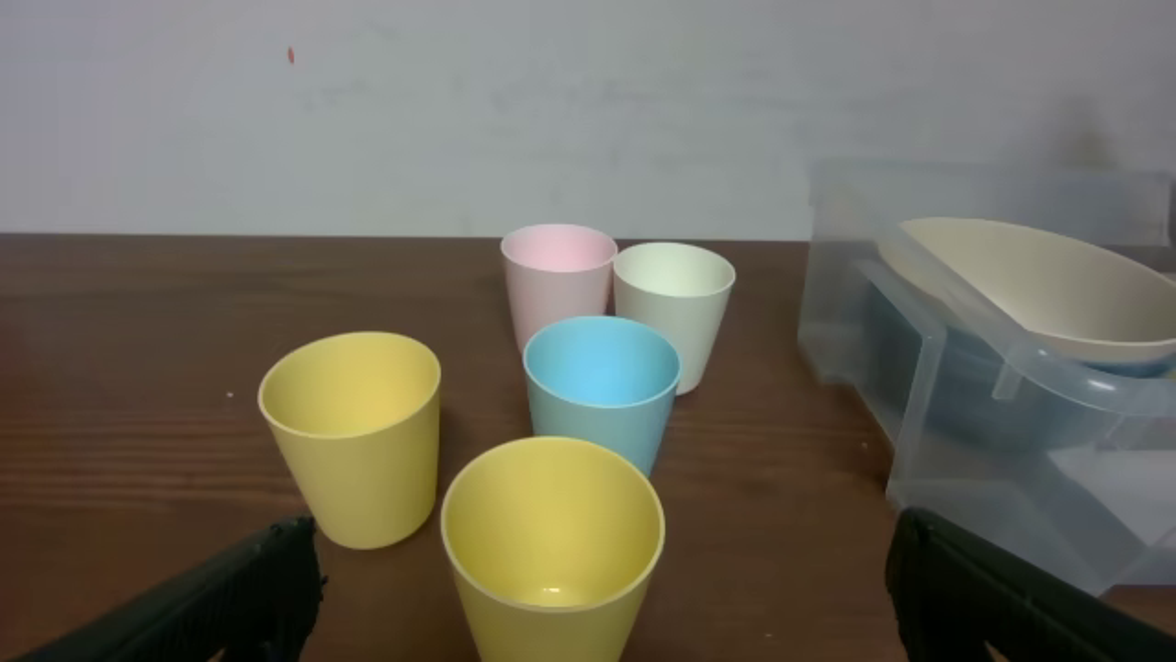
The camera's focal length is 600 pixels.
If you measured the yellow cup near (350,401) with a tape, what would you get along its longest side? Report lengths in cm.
About 10.0 centimetres
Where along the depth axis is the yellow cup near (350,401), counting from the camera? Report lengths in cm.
About 29.3 centimetres
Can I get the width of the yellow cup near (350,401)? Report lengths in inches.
About 2.6 inches
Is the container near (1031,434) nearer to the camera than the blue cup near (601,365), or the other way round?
The container
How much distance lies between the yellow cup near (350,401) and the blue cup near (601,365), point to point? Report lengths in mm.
About 129 millimetres
